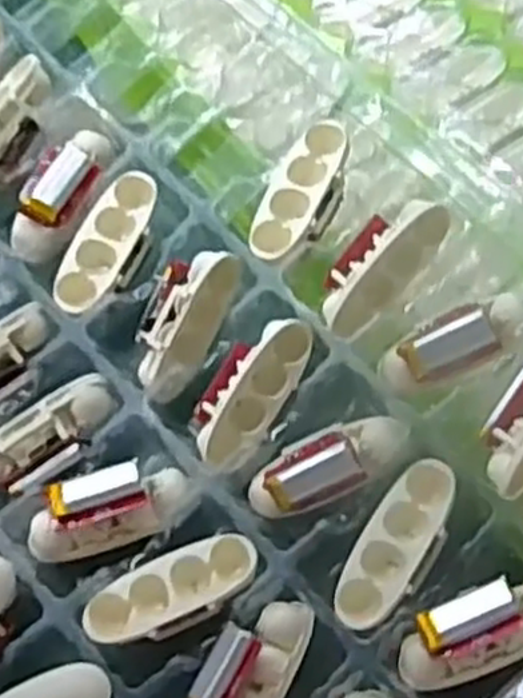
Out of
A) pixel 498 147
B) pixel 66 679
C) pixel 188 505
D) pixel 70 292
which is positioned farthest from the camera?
pixel 498 147

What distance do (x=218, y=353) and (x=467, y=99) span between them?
0.192 metres

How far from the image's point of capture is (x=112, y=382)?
0.381 metres

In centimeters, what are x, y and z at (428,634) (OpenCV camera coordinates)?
(5.7, 9.8, 31.0)

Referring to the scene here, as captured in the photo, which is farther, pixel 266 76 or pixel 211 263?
pixel 266 76

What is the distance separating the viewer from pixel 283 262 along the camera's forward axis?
37.7 cm

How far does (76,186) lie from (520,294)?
194 millimetres

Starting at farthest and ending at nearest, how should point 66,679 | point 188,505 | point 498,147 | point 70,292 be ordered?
1. point 498,147
2. point 70,292
3. point 188,505
4. point 66,679

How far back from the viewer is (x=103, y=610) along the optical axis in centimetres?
34.3

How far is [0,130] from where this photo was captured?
436 millimetres

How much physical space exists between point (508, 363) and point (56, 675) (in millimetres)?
195

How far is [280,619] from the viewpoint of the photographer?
0.335 m

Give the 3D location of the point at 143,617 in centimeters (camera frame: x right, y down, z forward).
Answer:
(-4.2, 9.7, 33.8)

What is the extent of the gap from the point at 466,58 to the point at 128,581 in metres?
0.312

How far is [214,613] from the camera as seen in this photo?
33.7 centimetres

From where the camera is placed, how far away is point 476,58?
19.01 inches

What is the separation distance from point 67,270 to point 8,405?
0.060m

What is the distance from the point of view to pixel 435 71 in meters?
0.484

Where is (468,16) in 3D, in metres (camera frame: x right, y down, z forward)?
(0.110, -0.173, 0.500)

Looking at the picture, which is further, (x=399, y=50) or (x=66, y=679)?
(x=399, y=50)

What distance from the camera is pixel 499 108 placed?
46.3cm

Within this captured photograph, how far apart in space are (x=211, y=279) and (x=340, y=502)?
0.342 feet
